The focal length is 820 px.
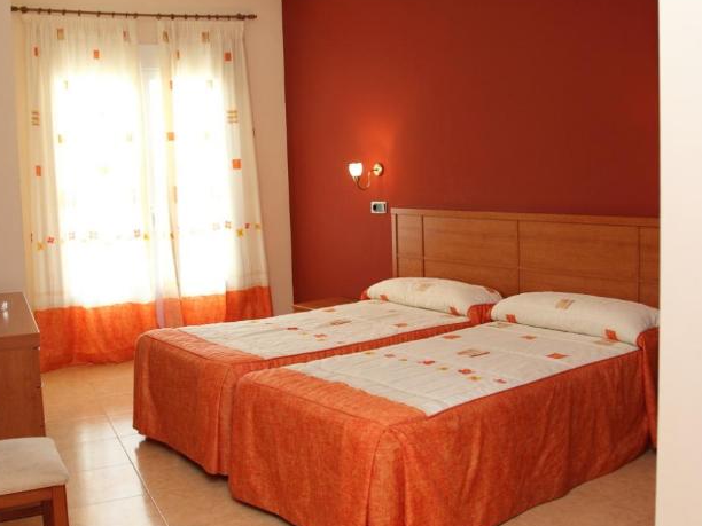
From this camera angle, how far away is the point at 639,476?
3538 millimetres

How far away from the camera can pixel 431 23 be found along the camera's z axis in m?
5.08

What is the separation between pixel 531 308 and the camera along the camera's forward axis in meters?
4.13

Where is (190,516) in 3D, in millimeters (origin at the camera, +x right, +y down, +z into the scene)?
(-649, 1026, 3356)

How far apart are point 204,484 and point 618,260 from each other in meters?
2.24

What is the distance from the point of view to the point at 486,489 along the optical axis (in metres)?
3.02

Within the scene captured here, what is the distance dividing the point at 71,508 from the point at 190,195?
301 centimetres

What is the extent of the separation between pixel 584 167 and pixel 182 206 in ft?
10.0

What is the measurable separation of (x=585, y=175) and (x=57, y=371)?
381 cm

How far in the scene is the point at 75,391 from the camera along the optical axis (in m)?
5.30

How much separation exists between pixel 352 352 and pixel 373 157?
213 centimetres

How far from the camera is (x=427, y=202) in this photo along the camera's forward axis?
17.4 feet

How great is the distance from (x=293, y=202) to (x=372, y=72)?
1407mm

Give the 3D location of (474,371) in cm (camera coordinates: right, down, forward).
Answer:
(50, 44, 335)

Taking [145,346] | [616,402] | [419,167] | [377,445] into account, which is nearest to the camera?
[377,445]

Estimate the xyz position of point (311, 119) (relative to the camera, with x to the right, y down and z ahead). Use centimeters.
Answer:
(-30, -110, 620)

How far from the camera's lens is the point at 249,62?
6.27 m

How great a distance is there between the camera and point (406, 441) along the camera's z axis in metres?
2.77

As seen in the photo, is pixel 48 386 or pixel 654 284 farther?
pixel 48 386

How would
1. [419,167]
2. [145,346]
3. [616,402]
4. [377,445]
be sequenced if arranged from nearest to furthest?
1. [377,445]
2. [616,402]
3. [145,346]
4. [419,167]

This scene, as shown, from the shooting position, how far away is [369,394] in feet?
10.2

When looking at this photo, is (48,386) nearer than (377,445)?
No

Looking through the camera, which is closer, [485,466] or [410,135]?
[485,466]
